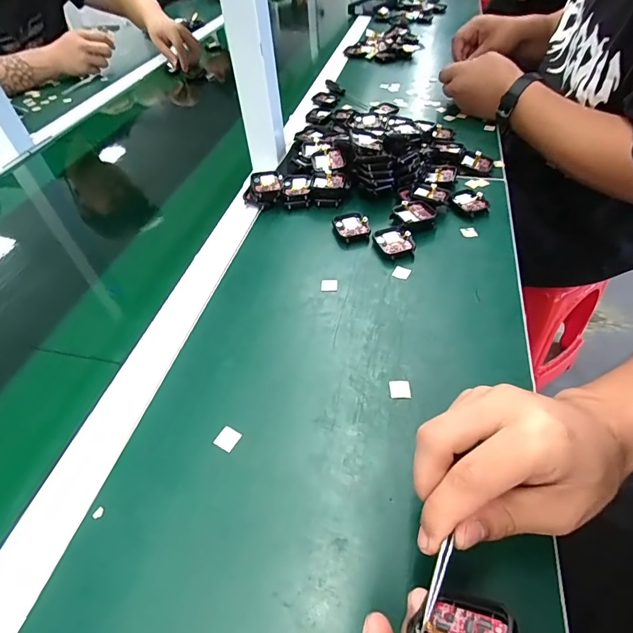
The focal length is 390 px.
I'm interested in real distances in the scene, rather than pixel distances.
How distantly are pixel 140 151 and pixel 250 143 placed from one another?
1552 millimetres

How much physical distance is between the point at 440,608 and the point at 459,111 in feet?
2.345

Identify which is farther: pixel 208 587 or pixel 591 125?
pixel 591 125

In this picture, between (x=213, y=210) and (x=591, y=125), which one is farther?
(x=213, y=210)

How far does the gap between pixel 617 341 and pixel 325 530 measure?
1378 millimetres

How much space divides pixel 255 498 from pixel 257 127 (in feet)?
1.461

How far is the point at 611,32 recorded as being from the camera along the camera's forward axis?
0.513 meters

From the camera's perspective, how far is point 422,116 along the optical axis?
2.277ft

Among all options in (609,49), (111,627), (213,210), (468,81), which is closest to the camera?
(111,627)

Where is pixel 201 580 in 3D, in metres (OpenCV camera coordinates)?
(-0.070, 0.160, 0.239)

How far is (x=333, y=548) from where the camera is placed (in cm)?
24.7

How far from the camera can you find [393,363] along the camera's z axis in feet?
1.098

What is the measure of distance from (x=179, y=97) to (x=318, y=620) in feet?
3.497

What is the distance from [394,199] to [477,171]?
13.6 centimetres

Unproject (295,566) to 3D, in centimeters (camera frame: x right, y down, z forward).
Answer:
(-1.3, 15.3, 24.2)

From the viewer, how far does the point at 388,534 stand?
0.251 m

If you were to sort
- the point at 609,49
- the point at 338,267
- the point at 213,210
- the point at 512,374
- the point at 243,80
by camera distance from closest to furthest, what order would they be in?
the point at 512,374
the point at 338,267
the point at 243,80
the point at 609,49
the point at 213,210

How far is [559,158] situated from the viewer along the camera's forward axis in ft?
1.894

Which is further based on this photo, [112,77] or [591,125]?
[112,77]

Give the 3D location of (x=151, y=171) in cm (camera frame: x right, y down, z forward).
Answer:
(-80.2, -70.1, 191.4)

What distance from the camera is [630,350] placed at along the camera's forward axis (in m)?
1.240

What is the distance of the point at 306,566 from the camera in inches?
9.51

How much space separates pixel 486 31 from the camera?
2.203 ft
